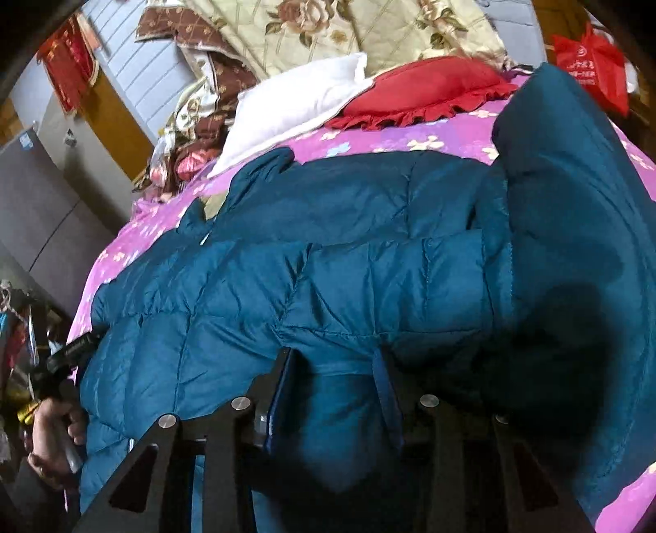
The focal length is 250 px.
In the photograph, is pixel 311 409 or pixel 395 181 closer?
pixel 311 409

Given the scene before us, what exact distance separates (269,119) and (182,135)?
16.94 inches

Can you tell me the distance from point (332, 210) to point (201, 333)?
0.400 ft

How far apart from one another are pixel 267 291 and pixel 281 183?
14.4 centimetres

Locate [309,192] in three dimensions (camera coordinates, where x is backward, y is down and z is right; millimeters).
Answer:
(-196, -80, -17)

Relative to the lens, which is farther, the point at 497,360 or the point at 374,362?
the point at 374,362

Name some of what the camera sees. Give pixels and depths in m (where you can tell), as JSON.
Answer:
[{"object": "white pillow", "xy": [299, 98], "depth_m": 0.425}, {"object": "red frilled cushion", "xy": [426, 90], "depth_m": 0.304}, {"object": "cream rose-print quilt", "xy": [361, 29]}, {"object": "grey cabinet", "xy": [44, 213]}, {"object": "red bag", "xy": [591, 69]}, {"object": "jacket", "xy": [286, 254], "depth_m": 0.149}]

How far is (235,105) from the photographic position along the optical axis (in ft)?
1.967

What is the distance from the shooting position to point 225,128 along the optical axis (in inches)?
24.19

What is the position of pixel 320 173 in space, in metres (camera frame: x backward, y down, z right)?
(-0.213, -0.107, -0.009)

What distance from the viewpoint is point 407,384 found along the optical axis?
0.078 m

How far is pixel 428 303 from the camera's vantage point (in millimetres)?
100

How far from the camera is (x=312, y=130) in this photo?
16.82 inches

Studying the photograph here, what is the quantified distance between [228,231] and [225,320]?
0.363ft

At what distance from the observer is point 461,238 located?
104 millimetres

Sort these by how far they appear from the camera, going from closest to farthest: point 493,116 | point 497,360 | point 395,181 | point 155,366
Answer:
point 497,360 → point 155,366 → point 395,181 → point 493,116

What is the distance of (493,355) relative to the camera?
0.249ft

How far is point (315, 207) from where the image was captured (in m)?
0.185
